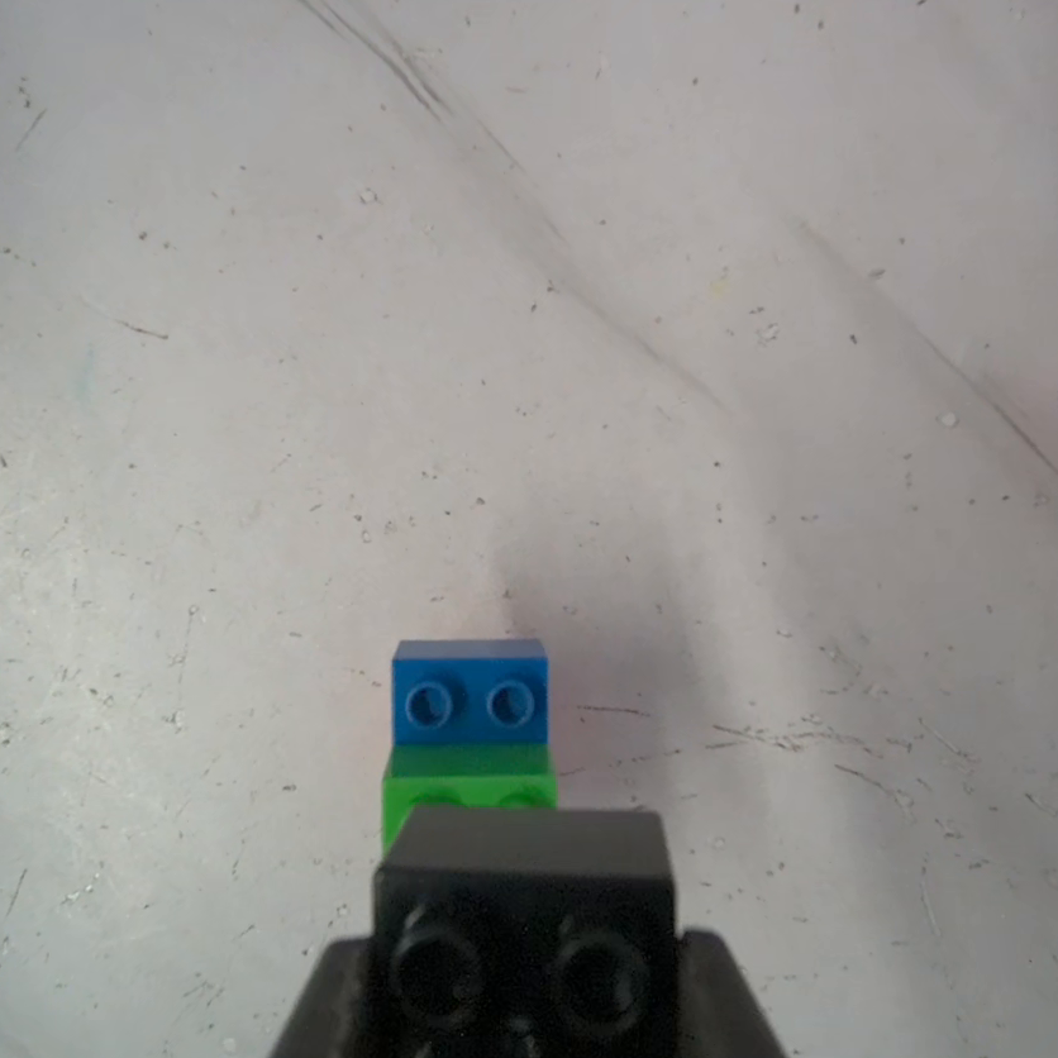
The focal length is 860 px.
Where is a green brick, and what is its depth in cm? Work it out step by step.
Location: (433, 775)
Edge pixels: (382, 798), (551, 759)
Apparent span = sqrt((551 - 382)^2 + (798 - 759)^2) = 173 px
Actual span ≈ 3.2 cm
Depth = focal length * actual span / apparent span = 860 * 3.2 / 173 = 15.9 cm
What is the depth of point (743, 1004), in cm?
8.2
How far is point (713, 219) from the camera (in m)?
0.228
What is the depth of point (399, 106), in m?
0.224
